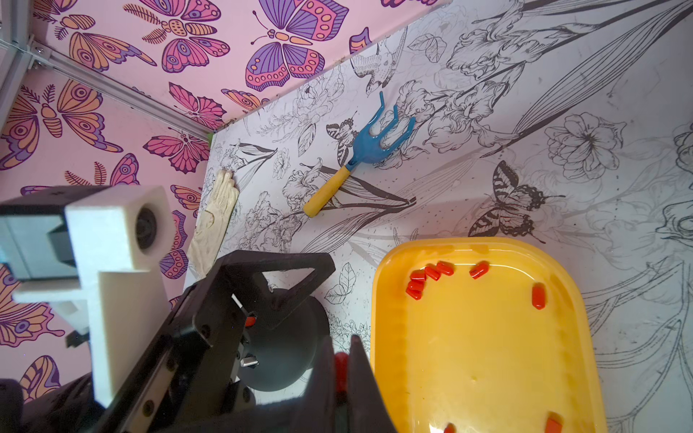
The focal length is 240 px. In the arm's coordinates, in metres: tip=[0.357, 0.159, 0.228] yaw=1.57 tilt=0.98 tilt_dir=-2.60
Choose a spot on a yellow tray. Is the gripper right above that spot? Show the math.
Yellow tray: at (482, 363)
Spot straight below the gripper: (466, 319)
Offset right in the image ≈ 0.008 m
Offset up in the image ≈ -0.037 m
Image right, in the arm's axes = (cos(yaw), sin(yaw)) = (cos(1.57), sin(1.57)) = (0.001, 1.000)
Image up, in the arm's axes = (-sin(yaw), cos(yaw)) = (-1.000, 0.001)
Move = offset right × image right + offset up × image up = 0.008 × (0.001, 1.000) + (-0.037) × (-1.000, 0.001) = (0.037, 0.008) m
New position = tip + move = (0.357, 0.159) + (0.037, 0.008) = (0.394, 0.167) m
Distance to move = √(0.037² + 0.008²) = 0.038 m
Lined up (within 0.02 m)? 0.038 ≥ 0.02, so no
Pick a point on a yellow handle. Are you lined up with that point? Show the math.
Yellow handle: at (321, 197)
Spot straight below the gripper: (466, 319)
Offset right in the image ≈ -0.189 m
Offset up in the image ≈ 0.167 m
Image right, in the arm's axes = (cos(yaw), sin(yaw)) = (cos(1.57), sin(1.57)) = (0.001, 1.000)
Image up, in the arm's axes = (-sin(yaw), cos(yaw)) = (-1.000, 0.001)
Move = offset right × image right + offset up × image up = -0.189 × (0.001, 1.000) + 0.167 × (-1.000, 0.001) = (-0.167, -0.189) m
New position = tip + move = (0.357, 0.159) + (-0.167, -0.189) = (0.190, -0.030) m
Distance to move = √((-0.167)² + (-0.189)²) = 0.252 m
Lined up (within 0.02 m)? 0.252 ≥ 0.02, so no
